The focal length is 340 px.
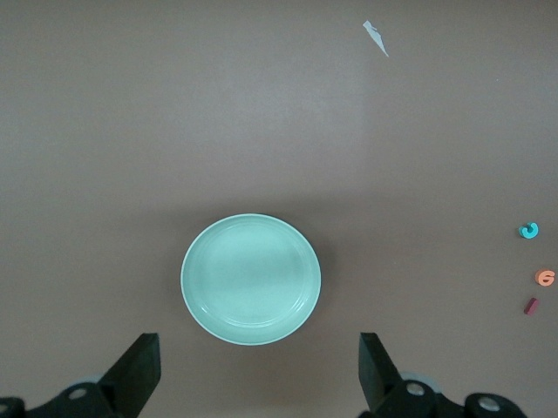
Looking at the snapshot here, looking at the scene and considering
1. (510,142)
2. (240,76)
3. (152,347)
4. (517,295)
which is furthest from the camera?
(517,295)

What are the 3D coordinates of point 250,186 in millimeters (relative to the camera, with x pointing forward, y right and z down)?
(478, -44, -37)

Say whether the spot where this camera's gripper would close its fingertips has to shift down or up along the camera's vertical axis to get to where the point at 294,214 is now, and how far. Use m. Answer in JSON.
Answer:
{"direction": "up", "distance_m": 0.060}

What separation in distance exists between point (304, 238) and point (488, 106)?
32.0 cm

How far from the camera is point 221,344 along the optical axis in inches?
20.39

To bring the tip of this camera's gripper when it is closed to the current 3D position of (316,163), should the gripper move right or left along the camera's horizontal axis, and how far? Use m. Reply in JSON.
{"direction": "right", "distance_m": 0.059}

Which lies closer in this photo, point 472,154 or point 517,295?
point 472,154

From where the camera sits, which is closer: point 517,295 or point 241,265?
point 241,265

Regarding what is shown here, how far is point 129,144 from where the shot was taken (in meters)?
0.459

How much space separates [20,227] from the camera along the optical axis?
1.545 ft

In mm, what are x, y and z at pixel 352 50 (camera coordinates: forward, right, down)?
(452, 95, -219)

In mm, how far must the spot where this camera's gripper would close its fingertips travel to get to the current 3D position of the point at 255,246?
325

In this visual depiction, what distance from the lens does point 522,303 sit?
1.741ft

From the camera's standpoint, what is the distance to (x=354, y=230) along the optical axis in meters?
0.496

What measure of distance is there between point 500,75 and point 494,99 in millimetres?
33

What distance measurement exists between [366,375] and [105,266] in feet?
1.491

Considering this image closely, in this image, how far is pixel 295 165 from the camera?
18.71 inches

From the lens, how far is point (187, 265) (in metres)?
0.473

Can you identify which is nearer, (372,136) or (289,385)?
(372,136)

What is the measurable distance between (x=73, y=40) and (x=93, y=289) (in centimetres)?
34.1

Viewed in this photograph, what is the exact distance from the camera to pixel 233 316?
0.503 metres

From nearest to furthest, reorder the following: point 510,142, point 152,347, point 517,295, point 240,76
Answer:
point 152,347
point 240,76
point 510,142
point 517,295

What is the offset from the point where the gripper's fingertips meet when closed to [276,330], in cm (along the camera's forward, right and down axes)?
(33.5, 0.3, 11.2)

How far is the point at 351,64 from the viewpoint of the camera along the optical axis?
1.492ft

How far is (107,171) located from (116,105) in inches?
3.51

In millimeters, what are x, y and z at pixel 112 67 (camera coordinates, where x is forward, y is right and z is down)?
(440, -223, -191)

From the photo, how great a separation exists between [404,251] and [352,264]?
8.0 centimetres
